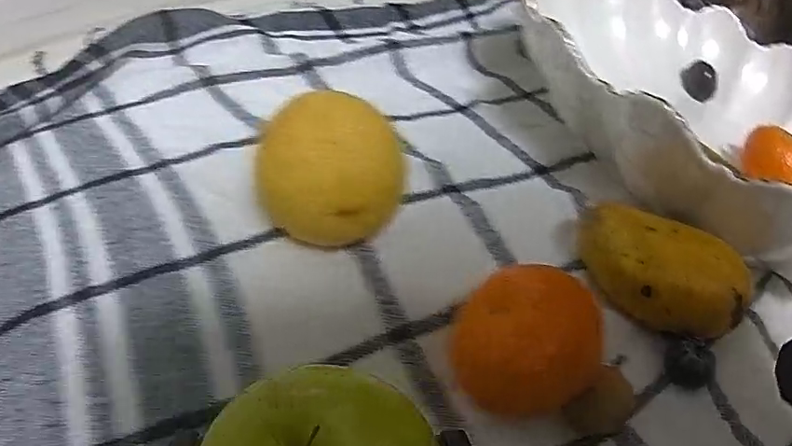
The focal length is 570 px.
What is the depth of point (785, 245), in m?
0.173
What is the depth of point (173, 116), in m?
0.274
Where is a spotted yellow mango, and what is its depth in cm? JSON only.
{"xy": [665, 271], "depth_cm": 17.8}
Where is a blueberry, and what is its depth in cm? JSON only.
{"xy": [690, 361], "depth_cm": 17.4}
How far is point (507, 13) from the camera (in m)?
0.380
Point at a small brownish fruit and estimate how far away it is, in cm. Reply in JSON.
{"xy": [602, 398], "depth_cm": 15.8}
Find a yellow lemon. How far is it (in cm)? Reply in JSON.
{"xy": [330, 168], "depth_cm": 18.3}
